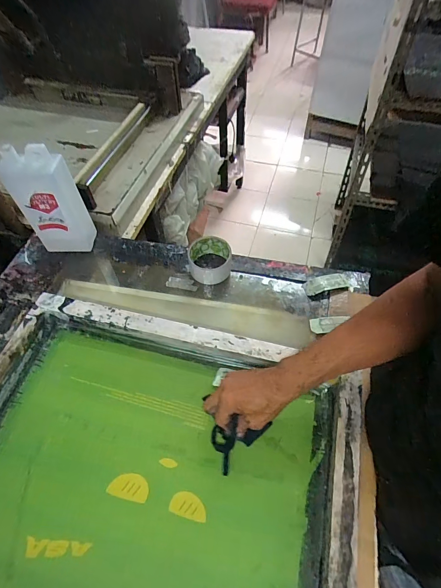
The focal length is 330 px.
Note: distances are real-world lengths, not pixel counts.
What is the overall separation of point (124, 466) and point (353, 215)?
1223 mm

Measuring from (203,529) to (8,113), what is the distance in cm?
110.2

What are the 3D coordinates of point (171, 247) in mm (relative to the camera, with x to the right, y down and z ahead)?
(-102, -97, 686)

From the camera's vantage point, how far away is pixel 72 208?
0.597 metres

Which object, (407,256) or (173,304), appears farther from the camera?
(407,256)

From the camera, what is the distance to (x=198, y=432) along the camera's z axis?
1.601 feet

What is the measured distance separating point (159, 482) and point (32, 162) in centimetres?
52.2

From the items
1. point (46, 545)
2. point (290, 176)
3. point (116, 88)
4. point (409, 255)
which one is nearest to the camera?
point (46, 545)

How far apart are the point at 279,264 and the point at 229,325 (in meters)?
0.159

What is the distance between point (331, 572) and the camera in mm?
369

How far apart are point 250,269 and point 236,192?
1.372 metres

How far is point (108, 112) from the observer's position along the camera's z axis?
3.315 ft

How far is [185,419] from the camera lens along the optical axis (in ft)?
1.642

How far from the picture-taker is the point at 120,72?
2.876ft

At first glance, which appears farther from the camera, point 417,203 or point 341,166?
point 341,166

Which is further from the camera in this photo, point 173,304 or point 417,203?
point 417,203

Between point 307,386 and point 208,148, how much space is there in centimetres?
105.2

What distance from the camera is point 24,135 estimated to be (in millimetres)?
933

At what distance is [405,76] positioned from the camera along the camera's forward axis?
3.131 feet

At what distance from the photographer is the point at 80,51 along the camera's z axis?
847 mm

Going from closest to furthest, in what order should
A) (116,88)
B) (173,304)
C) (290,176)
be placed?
(173,304), (116,88), (290,176)

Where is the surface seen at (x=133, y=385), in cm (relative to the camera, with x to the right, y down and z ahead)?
(-14.0, 14.7, 53.0)

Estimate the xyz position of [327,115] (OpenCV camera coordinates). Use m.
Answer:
(0.679, -1.134, 2.092)
